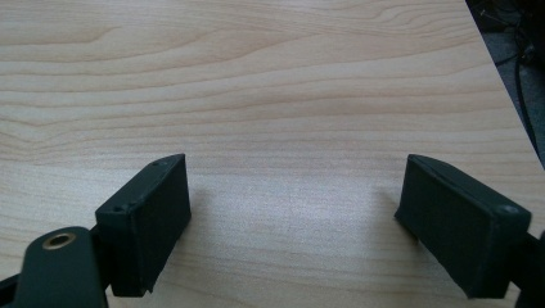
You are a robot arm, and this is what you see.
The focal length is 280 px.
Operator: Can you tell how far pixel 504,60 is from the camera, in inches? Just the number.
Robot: 43.7
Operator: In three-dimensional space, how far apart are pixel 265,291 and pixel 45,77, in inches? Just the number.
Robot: 5.7
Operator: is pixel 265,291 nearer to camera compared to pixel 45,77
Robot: yes
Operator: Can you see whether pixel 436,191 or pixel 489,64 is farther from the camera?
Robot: pixel 489,64
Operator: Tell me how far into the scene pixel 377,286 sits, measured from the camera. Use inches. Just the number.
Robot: 3.6
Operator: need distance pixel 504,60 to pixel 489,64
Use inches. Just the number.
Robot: 51.6
